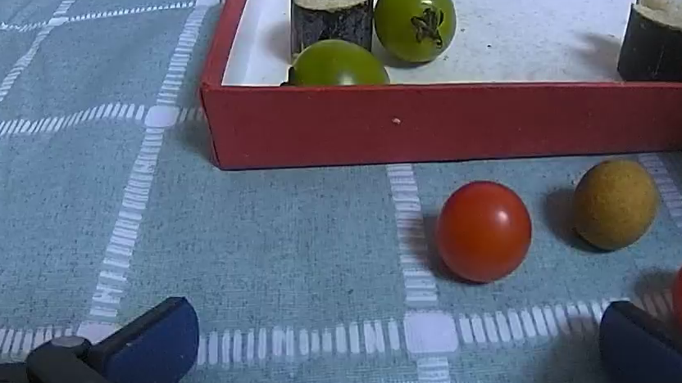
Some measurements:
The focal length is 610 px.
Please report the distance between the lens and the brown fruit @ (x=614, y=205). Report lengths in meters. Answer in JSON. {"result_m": 0.17}
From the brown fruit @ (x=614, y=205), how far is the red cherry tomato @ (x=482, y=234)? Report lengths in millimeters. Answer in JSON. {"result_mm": 41}
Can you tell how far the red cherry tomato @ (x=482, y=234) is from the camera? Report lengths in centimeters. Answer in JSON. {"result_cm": 15}
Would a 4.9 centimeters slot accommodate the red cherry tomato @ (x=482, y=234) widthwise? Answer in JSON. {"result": true}
